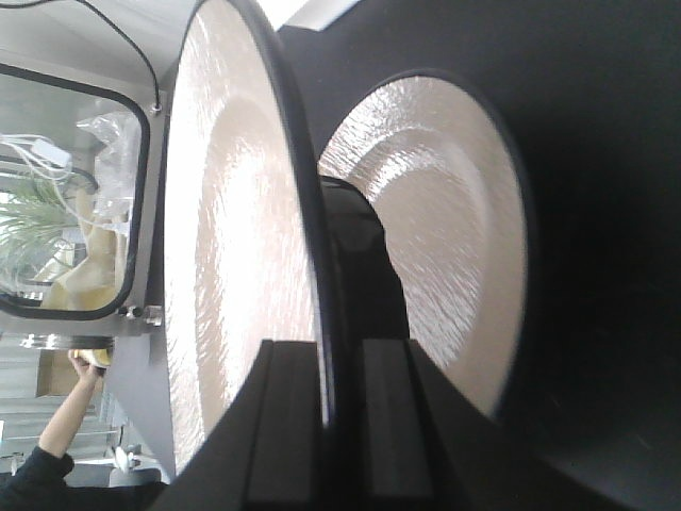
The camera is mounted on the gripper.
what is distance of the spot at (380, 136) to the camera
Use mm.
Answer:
About 312 millimeters.
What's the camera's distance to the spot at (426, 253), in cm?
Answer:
About 27.6 centimeters.
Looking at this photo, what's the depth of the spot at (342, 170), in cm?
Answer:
About 34.0 centimeters.
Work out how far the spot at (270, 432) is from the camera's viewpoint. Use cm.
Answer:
About 7.9 centimeters.
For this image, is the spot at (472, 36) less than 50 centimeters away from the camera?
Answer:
Yes.
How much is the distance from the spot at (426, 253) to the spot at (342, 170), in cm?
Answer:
About 9.3 centimeters.
